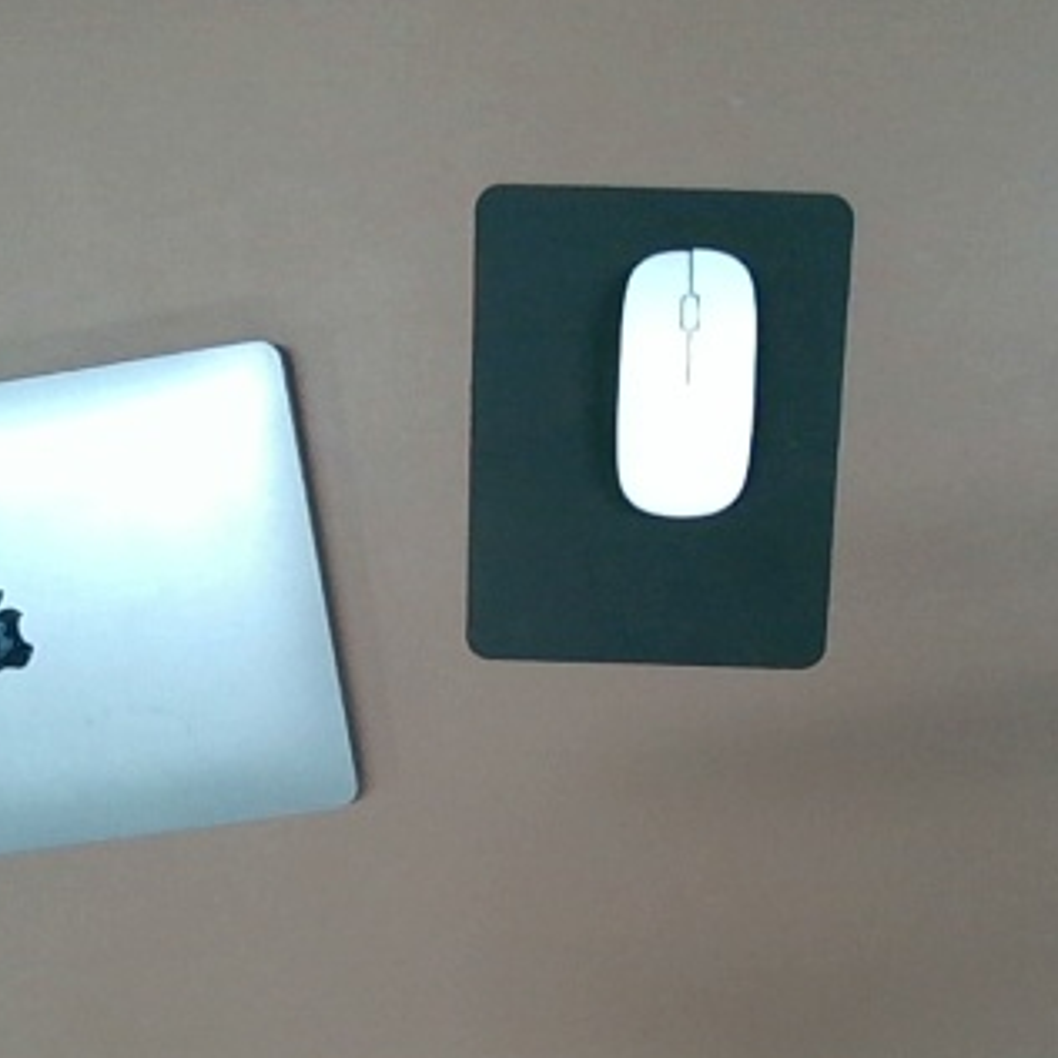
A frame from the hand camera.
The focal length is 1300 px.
If the frame stays fixed, which way must the picture move to put the mouse in the centre, right or left?
left
What sign is the mouse's horizontal offset from centre if leftward counts as positive, positive or negative?
negative
